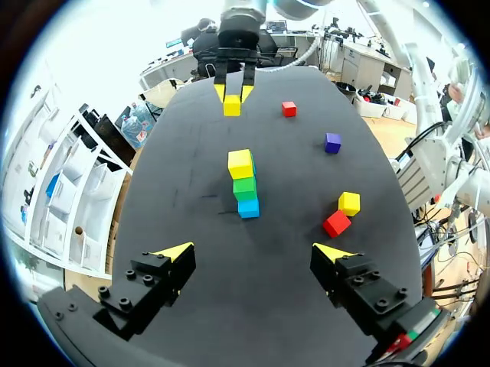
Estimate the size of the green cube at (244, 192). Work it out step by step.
Actual size ≈ 3.5 cm
Opposite edges: (243, 178), (246, 201)
Apparent size = √((246 - 243)² + (201 - 178)²) = 23 px
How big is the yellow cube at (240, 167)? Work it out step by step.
Actual size ≈ 3.9 cm
Opposite edges: (238, 151), (242, 177)
Apparent size = √((242 - 238)² + (177 - 151)²) = 26 px
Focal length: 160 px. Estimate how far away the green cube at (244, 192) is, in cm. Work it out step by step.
Distance from the camera = focal length · actual size / apparent size = 160 · 3.5 / 23 = 24.3 cm
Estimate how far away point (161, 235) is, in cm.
27.4
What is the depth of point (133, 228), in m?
0.289
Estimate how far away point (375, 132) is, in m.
1.313
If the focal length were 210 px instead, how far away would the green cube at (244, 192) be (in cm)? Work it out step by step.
Distance from the camera = focal length · actual size / apparent size = 210 · 3.5 / 23 = 32.0 cm
